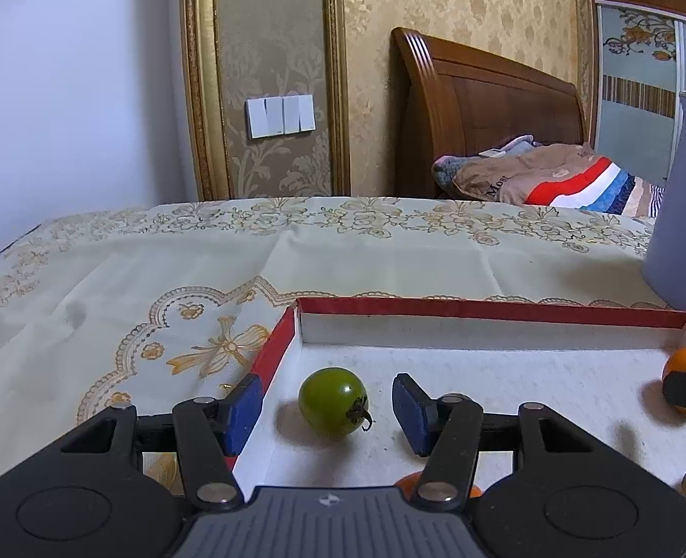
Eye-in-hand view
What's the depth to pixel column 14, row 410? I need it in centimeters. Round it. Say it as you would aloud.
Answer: seventeen centimetres
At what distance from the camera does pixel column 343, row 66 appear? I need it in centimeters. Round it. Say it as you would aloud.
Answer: eighty-four centimetres
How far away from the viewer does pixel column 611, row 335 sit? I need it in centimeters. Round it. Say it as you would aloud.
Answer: twenty-two centimetres
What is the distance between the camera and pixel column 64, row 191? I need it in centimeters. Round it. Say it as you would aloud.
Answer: sixty-one centimetres
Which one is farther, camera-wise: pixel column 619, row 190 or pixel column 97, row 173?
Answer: pixel column 619, row 190
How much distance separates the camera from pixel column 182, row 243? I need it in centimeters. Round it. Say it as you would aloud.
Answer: forty centimetres
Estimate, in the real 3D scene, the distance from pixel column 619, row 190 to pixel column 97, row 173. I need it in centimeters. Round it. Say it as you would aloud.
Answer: one hundred eighty-five centimetres
